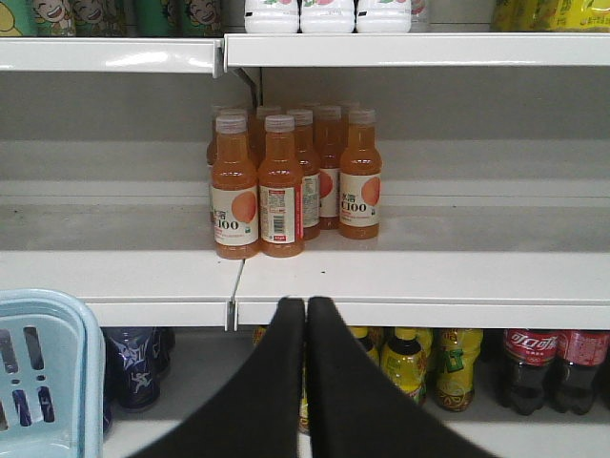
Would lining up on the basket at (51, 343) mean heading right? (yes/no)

No.

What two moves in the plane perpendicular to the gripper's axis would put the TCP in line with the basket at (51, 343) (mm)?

174 mm to the left; 134 mm down.

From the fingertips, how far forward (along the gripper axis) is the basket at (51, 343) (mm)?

About 181 mm.

